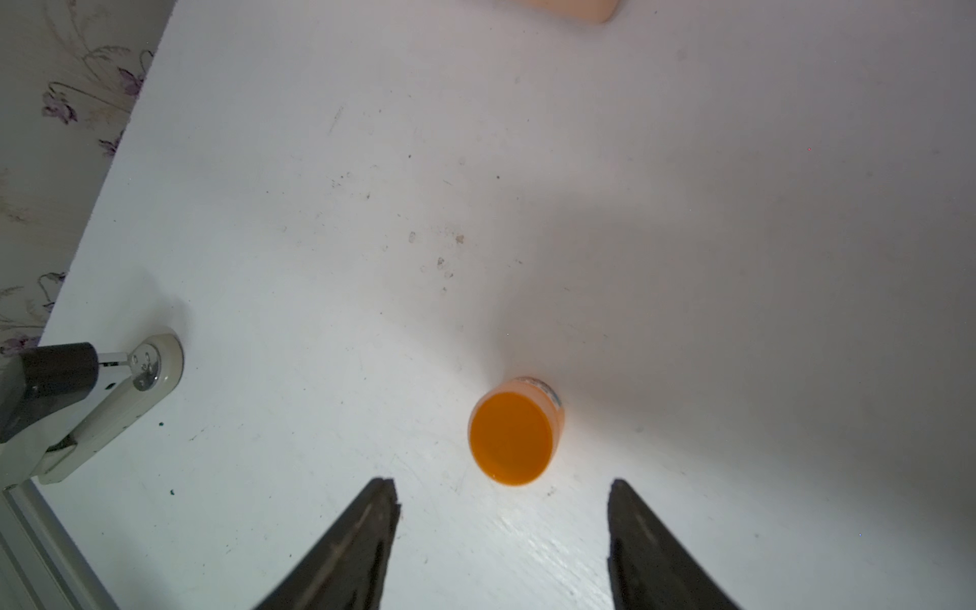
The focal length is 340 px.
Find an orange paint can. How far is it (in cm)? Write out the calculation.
Location: (516, 416)
Edges: (472, 413), (557, 445)
Apparent span = sqrt((557 - 472)^2 + (445 - 413)^2) = 91 px
Physical span: about 3.2 cm
Depth = focal length * physical span / apparent span = 340 * 3.2 / 91 = 12.0 cm
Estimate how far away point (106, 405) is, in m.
0.221
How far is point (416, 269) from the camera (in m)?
0.177
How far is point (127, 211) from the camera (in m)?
0.253
